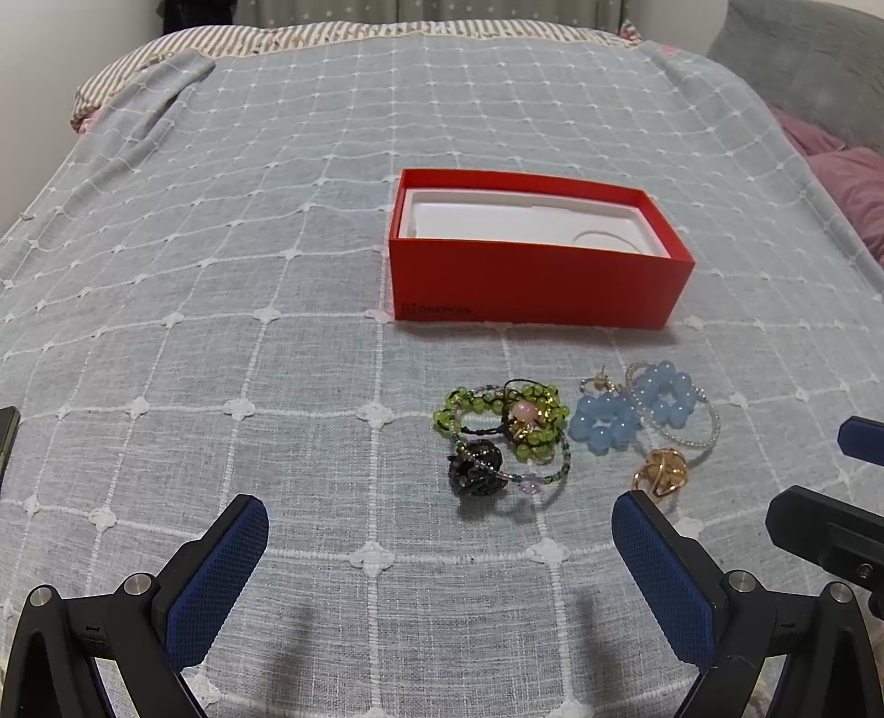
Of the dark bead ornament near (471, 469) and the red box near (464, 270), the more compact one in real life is the dark bead ornament.
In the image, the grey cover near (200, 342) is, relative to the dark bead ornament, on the left.
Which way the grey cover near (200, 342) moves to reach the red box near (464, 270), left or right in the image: right.
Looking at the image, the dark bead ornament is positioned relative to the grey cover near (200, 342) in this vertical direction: down.
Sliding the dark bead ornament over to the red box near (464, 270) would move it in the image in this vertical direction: up.
